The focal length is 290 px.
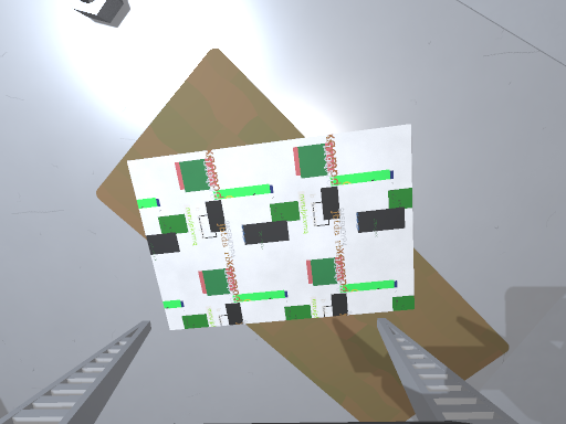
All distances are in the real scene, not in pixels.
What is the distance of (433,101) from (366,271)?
18.9 centimetres

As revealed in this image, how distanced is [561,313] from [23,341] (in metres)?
1.590

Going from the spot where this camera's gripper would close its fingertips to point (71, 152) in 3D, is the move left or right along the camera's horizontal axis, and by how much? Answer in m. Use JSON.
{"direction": "left", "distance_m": 0.218}

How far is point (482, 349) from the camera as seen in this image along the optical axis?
0.352 meters

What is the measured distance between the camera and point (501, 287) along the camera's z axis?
0.332 m

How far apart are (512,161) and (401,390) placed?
299 millimetres

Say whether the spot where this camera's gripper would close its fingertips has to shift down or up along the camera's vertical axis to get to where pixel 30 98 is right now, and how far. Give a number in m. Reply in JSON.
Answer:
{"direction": "up", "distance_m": 0.170}

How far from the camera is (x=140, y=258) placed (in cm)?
34.2

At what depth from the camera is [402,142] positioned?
296 millimetres

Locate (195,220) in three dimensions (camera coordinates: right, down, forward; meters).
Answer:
(-0.098, 0.009, 0.326)

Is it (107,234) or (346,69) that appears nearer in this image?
(346,69)

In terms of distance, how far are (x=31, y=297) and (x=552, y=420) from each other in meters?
1.864

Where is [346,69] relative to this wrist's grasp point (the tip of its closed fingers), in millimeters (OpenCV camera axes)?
(70, -191, 142)

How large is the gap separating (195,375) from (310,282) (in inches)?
7.94

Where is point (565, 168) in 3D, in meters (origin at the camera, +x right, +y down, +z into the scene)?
(0.287, -0.044, 0.297)

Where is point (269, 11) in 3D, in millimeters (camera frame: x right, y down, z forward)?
(-13, -187, 273)

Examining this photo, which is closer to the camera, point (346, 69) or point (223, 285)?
point (346, 69)

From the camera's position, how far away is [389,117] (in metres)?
0.291

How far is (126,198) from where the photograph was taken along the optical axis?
323 millimetres

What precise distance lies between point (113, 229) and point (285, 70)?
257 millimetres

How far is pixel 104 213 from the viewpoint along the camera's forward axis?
330mm

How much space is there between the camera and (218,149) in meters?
0.305

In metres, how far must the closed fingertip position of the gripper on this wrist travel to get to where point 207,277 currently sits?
0.220

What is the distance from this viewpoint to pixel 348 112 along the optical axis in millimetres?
292
